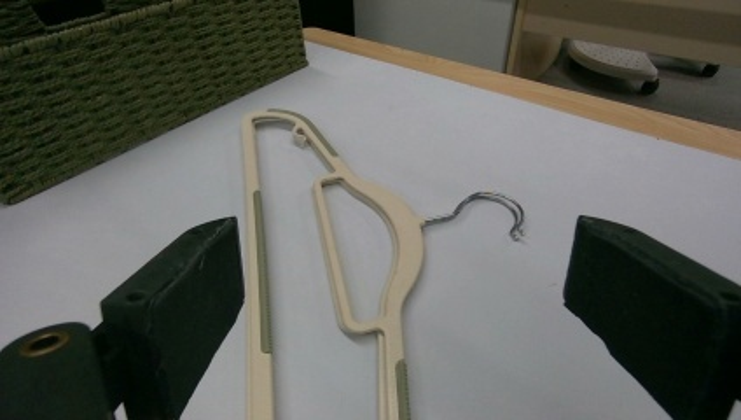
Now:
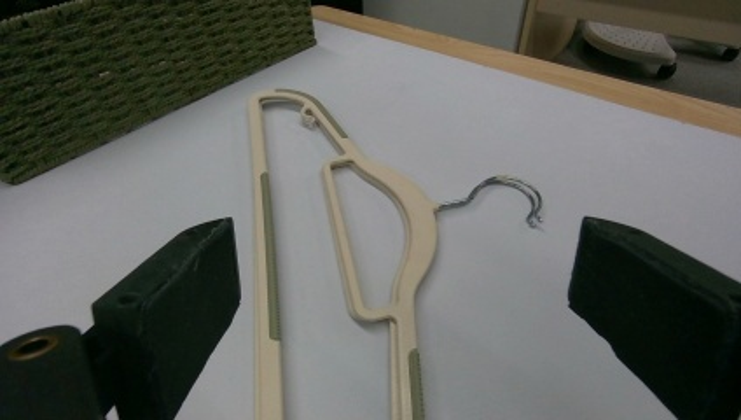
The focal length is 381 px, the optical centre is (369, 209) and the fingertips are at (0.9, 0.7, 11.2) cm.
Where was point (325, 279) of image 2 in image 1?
[316, 293]
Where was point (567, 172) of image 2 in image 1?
[548, 187]
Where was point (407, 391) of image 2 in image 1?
[395, 400]
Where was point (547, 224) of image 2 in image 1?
[530, 237]
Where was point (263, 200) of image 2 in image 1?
[255, 217]
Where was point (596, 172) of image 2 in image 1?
[576, 186]
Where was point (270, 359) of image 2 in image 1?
[261, 371]
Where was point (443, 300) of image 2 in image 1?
[430, 311]
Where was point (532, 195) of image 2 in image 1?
[515, 209]
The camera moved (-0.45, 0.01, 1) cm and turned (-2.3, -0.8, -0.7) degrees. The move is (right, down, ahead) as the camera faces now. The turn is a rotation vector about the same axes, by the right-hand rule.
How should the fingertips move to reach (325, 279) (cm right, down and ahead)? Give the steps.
Match in image 1: (316, 293)
Lens distortion: small
Without the rotation = (316, 293) rotated by (2.3, 0.8, 0.7) degrees = (321, 276)
Parallax in x = 321 − 325 = -4 px, too small to triangulate
Depth ≈ 24.9 cm
Right of the camera = (x − centre x) × depth ÷ focal length = (325 − 369) × 24.9 ÷ 381 = -2.9 cm
Down from the camera = (y − centre y) × depth ÷ focal length = (279 − 209) × 24.9 ÷ 381 = 4.6 cm
From the fingertips = (right, down, depth) − fingertips = (-2.9, 4.6, 24.9) − (0.9, 0.7, 11.2) = (-3.8, 3.9, 13.7) cm
Between the fingers? no
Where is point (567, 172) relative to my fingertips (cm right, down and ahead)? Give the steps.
Match in image 1: (548, 187)
Lens distortion: small
Without the rotation = (548, 187) rotated by (2.3, 0.8, 0.7) degrees = (555, 174)
Parallax in x = 555 − 567 = -12 px
Pixels from centre = 555 − 369 = 186 px
Depth = (focal length × move right − pixels from centre × move ahead) ÷ parallax = (381 × (-0.45) − 186 × 1) ÷ (-12) = (-171.45 − 186) ÷ (-12) = -357.45 ÷ (-12) = 29.8 cm
Right of the camera = (x − centre x) × depth ÷ focal length = (567 − 369) × 29.8 ÷ 381 = 15.5 cm
Down from the camera = (y − centre y) × depth ÷ focal length = (172 − 209) × 29.8 ÷ 381 = -2.9 cm
From the fingertips = (right, down, depth) − fingertips = (15.5, -2.9, 29.8) − (0.9, 0.7, 11.2) = (14.6, -3.6, 18.6) cm
Between the fingers? no
